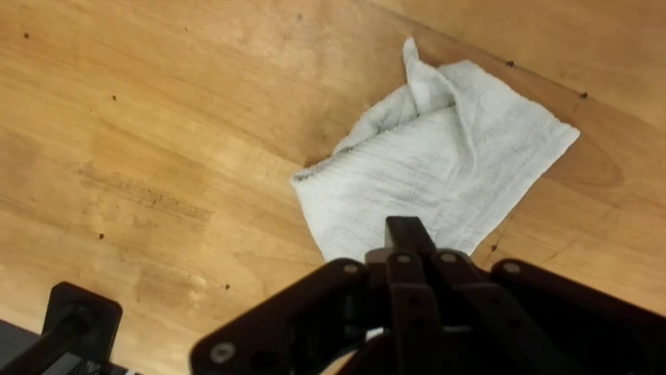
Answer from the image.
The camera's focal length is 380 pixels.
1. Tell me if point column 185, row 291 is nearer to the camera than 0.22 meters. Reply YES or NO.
NO.
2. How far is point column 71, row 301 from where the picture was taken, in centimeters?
40.3
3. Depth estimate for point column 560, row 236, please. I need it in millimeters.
358
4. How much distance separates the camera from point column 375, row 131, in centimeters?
33.6
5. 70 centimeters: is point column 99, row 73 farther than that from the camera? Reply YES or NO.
NO.
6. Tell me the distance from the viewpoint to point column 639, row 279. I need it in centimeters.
36.5
